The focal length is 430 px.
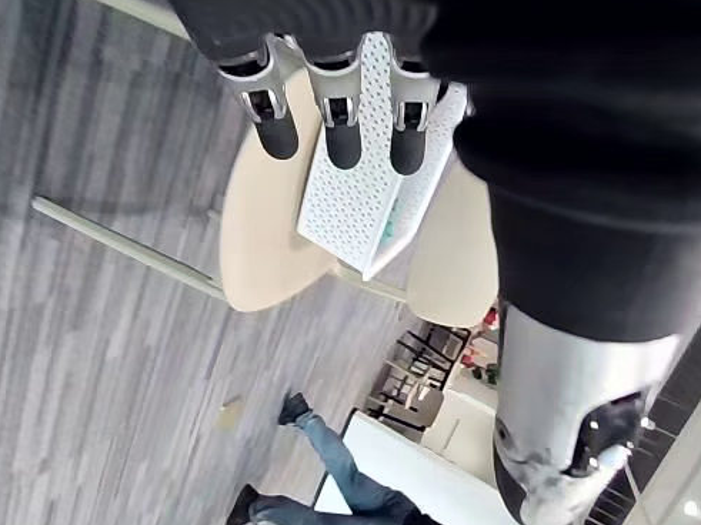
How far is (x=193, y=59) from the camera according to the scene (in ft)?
3.01

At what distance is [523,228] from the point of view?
68mm

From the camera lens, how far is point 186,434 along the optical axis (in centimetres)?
160.6

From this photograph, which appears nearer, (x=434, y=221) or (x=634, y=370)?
(x=634, y=370)

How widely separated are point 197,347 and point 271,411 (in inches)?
39.45

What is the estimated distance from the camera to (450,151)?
0.78 meters

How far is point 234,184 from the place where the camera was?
1.683 feet

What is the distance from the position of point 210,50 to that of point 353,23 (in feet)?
0.13

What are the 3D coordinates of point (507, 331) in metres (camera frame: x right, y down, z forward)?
(0.032, 0.014, 0.086)

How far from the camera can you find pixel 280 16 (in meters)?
0.07

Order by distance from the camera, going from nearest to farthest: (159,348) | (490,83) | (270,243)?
(490,83) → (270,243) → (159,348)

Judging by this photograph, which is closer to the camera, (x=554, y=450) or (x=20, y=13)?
(x=554, y=450)

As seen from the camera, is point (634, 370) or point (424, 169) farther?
point (424, 169)

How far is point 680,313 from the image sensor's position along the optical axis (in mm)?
67

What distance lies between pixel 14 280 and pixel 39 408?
0.34 meters

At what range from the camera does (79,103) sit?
0.77m

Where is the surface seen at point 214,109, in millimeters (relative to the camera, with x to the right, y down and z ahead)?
(-314, -358, 1028)

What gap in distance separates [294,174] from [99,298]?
64.2cm

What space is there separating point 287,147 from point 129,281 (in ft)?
3.35

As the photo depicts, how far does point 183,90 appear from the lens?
0.93m

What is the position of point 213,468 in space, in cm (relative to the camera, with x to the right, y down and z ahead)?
(-59.0, 89.6, 194.3)

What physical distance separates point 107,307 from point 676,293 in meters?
1.14

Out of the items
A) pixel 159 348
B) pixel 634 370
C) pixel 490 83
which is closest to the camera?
pixel 490 83
